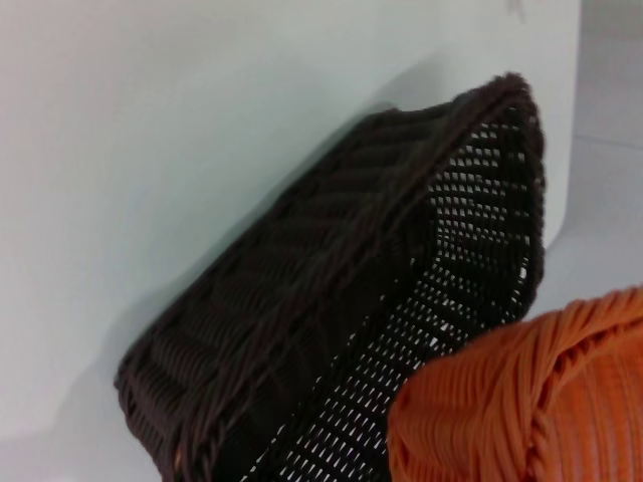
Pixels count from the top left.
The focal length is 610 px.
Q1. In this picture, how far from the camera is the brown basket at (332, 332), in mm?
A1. Maybe 424 mm.

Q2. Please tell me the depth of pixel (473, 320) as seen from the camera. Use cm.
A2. I'd say 45.1 cm.

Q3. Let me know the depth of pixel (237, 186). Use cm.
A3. Maybe 32.5 cm.

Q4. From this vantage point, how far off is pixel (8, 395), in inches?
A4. It's 10.3 in away.

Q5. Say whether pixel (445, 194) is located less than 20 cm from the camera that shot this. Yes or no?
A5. No.

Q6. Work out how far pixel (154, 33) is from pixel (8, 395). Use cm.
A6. About 16.6 cm, straight-line.

